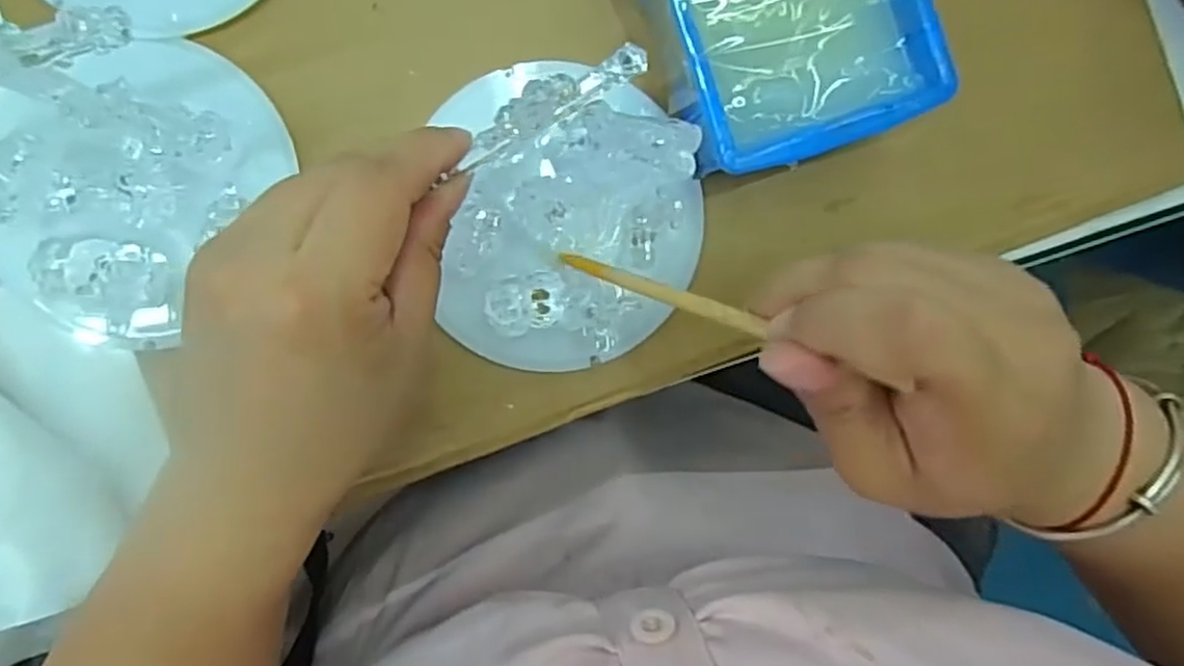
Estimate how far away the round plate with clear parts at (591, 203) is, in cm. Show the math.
Edge pixels: (567, 61), (567, 373)
True span ≈ 13.3 cm
Span in the image = 373 − 61 = 312 px
Focal length ≈ 720 px
Distance = focal length × true span / span in the image = 720 × 13.3 / 312 = 30.7 cm
